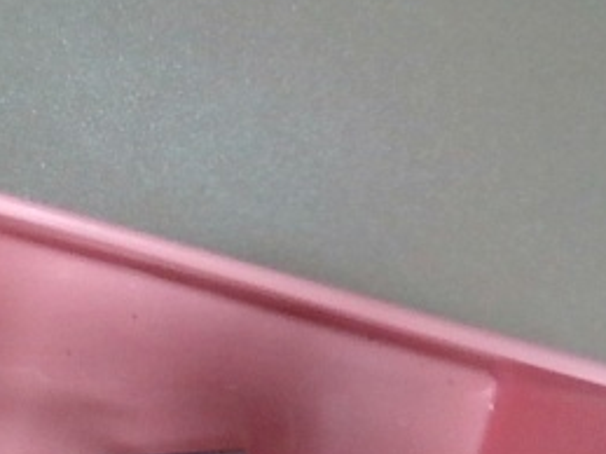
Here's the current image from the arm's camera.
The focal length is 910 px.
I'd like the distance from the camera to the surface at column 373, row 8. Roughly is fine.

21 cm

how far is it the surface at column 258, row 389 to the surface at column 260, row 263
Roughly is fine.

3 cm

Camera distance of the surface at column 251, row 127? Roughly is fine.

21 cm

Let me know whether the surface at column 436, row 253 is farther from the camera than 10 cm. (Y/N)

Y

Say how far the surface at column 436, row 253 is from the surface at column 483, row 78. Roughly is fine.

4 cm

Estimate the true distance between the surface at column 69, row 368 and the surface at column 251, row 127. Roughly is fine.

7 cm

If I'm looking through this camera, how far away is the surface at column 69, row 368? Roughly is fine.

21 cm

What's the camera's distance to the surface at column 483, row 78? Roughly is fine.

22 cm

